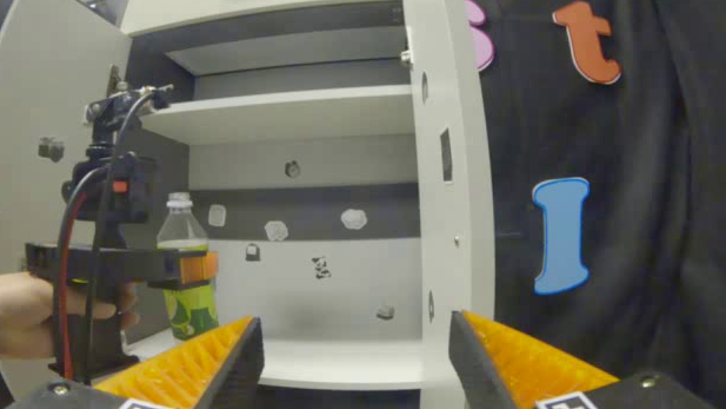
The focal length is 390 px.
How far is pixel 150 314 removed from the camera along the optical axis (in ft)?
2.016

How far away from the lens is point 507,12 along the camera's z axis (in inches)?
31.44

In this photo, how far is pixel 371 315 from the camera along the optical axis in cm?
76.4

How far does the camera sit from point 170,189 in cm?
69.8

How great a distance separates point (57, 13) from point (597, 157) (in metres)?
1.111

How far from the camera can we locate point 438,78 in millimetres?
280

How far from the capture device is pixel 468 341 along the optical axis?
0.131 m

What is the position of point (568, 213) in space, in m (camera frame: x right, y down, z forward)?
(0.494, 0.038, 0.815)

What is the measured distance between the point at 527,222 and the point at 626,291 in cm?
40.2

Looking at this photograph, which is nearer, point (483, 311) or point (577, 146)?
point (483, 311)

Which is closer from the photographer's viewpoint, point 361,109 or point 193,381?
point 193,381

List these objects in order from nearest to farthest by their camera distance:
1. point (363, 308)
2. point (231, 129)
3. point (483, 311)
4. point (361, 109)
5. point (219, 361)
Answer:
point (219, 361) < point (483, 311) < point (361, 109) < point (231, 129) < point (363, 308)

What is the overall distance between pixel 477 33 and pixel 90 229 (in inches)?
36.17

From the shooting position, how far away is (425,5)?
11.85 inches

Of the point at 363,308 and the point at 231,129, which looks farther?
the point at 363,308

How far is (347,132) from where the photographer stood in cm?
73.1

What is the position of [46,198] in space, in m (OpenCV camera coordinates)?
(-0.393, 0.006, 0.350)

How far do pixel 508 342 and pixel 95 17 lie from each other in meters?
0.638

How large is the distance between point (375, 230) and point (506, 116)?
0.421 meters

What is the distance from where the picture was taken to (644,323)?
0.822 m

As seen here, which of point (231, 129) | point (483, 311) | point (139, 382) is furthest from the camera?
point (231, 129)

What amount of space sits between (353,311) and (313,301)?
3.43 inches

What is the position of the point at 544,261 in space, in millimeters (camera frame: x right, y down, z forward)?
(431, 162, 824)
